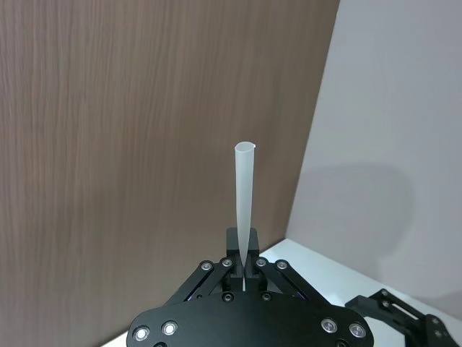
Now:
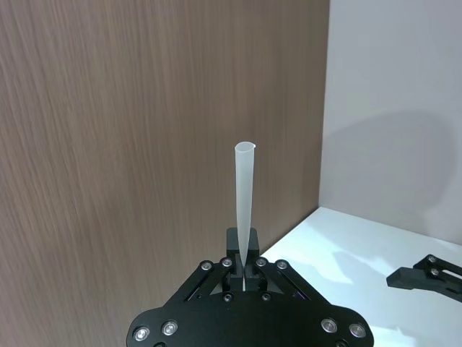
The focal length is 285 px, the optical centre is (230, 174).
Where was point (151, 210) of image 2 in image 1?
[133, 210]
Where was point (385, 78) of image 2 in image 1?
[363, 132]
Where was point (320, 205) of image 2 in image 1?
[286, 237]
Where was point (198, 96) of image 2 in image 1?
[200, 113]
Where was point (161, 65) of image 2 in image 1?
[173, 78]
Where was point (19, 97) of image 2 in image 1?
[41, 79]
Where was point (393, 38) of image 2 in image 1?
[375, 99]
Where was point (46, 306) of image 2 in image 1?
[11, 286]
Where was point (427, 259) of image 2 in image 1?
[381, 292]
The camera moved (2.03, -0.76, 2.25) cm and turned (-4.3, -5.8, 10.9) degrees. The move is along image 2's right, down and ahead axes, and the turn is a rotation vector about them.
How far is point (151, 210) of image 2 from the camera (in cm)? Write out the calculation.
Same point in image 1: (133, 210)
Lens distortion: small
With the camera's turn undone = (133, 210) rotated by (4.3, 5.8, -10.9) degrees = (171, 202)
Disparity in x = 171 - 151 = 20 px
Pixels from centre = 171 - 230 = -59 px
Depth = (focal length * move right - pixels from centre * move ahead) / disparity = (285 * 2.03 - (-59) * 2.25) / 20 = (578.55 - (-132.75)) / 20 = 711.3 / 20 = 35.6 cm
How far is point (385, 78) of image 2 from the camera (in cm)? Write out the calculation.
Same point in image 1: (363, 132)
Lens distortion: small
With the camera's turn undone = (363, 132) rotated by (4.3, 5.8, -10.9) degrees = (389, 78)
Disparity in x = 389 - 385 = 4 px, too small to triangulate
Depth ~ 56.2 cm
